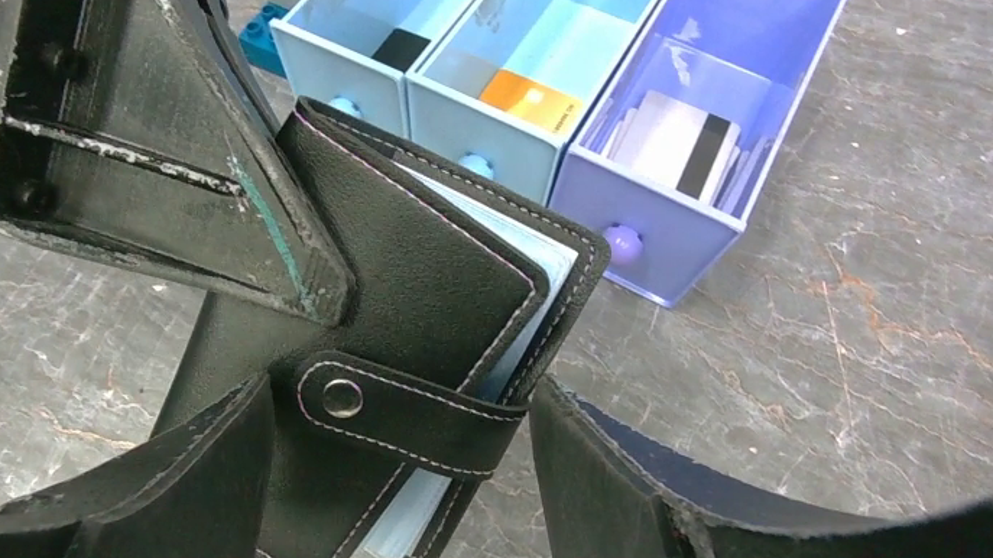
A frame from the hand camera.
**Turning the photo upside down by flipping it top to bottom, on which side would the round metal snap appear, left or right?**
Left

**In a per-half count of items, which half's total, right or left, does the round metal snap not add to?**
Right

